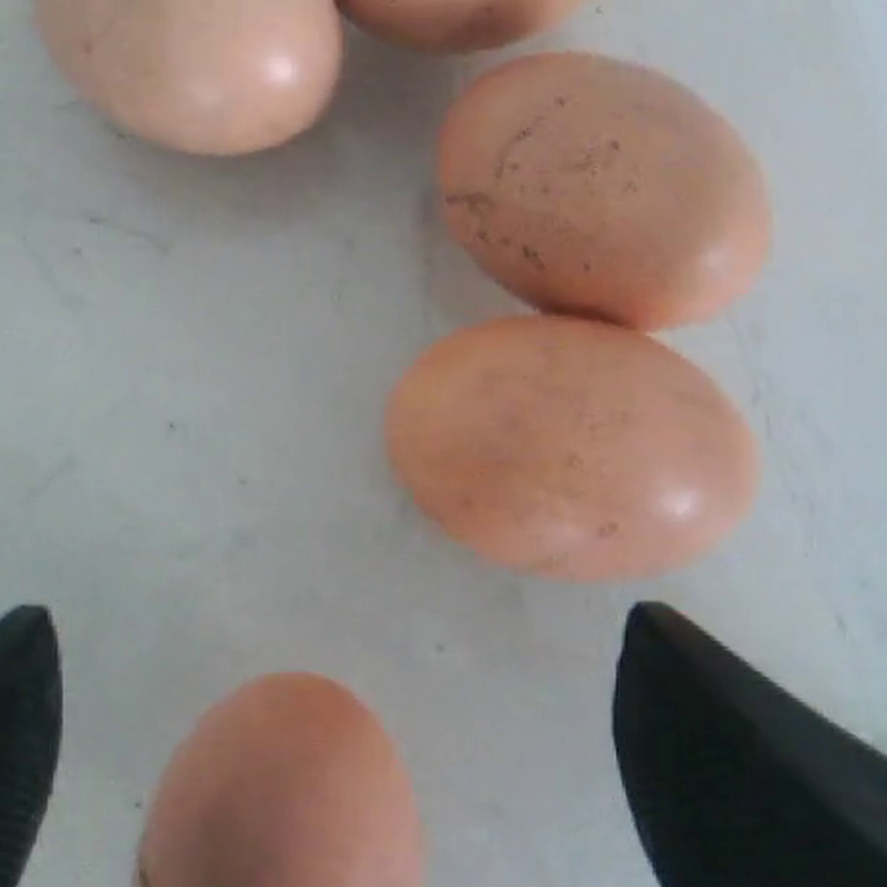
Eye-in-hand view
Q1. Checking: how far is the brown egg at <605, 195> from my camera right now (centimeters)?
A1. 14.3

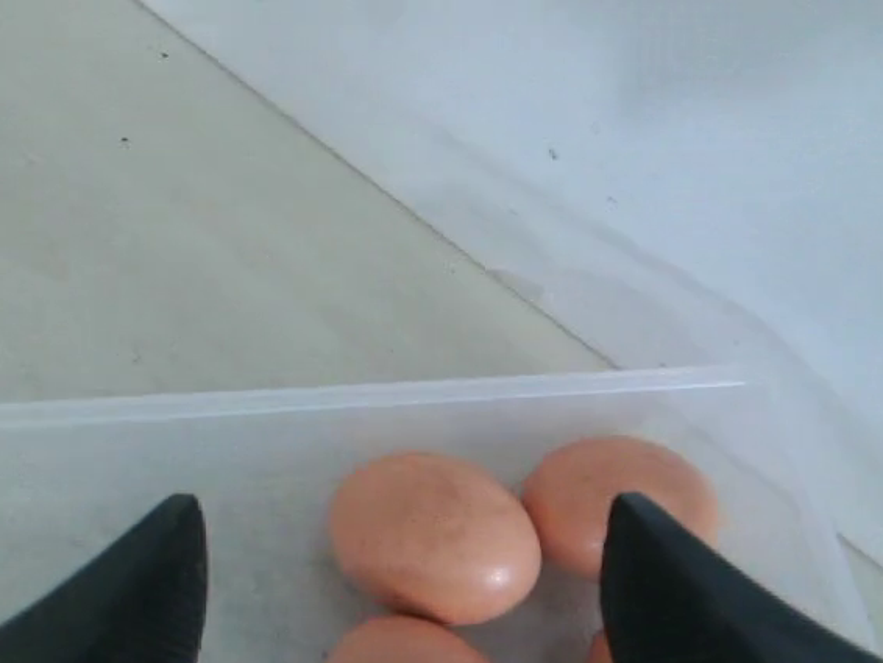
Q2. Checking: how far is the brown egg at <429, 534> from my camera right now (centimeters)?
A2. 19.1

